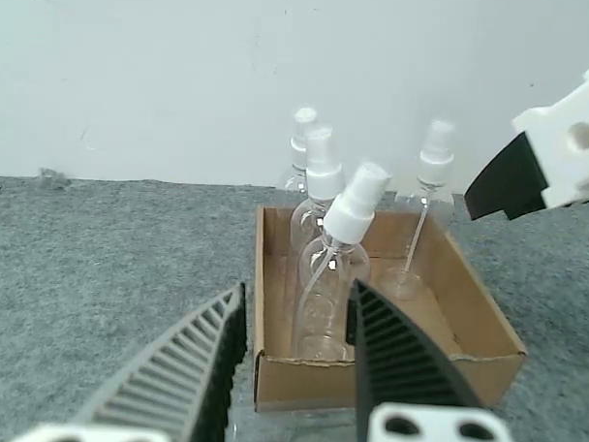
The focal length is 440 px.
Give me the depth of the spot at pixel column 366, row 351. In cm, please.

Roughly 11cm.

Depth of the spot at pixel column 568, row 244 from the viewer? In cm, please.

43cm, roughly.

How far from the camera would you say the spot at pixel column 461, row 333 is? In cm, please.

Around 33cm.

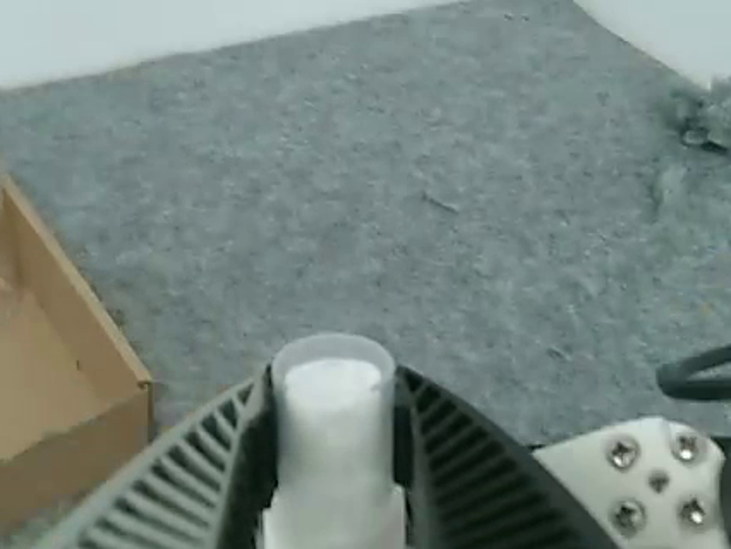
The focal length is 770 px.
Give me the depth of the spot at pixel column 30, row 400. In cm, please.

Roughly 41cm.

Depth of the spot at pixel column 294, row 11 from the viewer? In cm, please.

66cm, roughly.

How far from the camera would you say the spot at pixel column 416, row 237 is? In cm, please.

Around 52cm.

